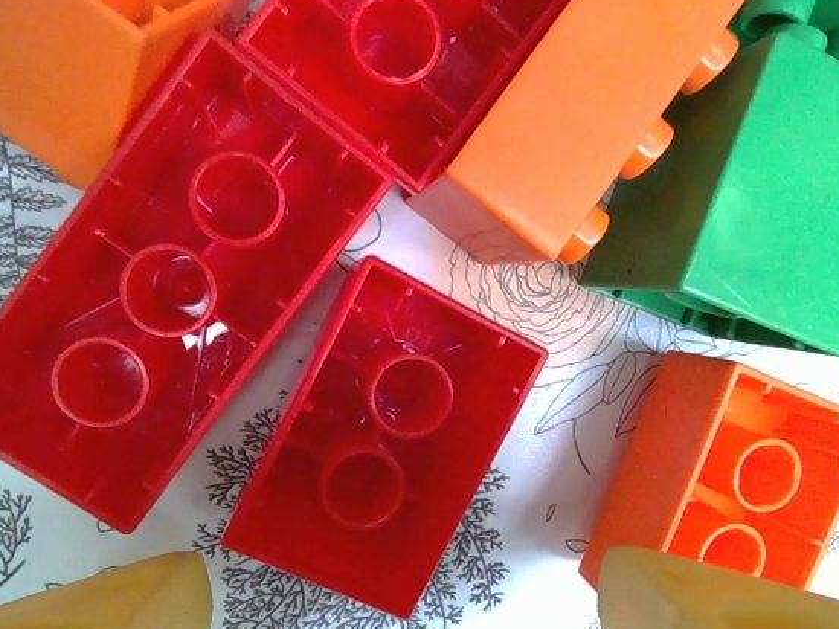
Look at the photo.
Which side of the small red brick seen at (382, 434) is the midpoint between the green block seen at (763, 161) and the small red brick seen at (382, 434), left or right? Right.
Turning the picture a quarter turn counterclockwise, is the small red brick seen at (382, 434) then above or below the green block seen at (763, 161)? Below.
Is the x-value of the small orange brick seen at (732, 480) larger than that of the longer red brick seen at (153, 283) in the image? Yes.
When listing objects in order starting from the image's left edge, does the small orange brick seen at (732, 480) come after or before the gripper? After.
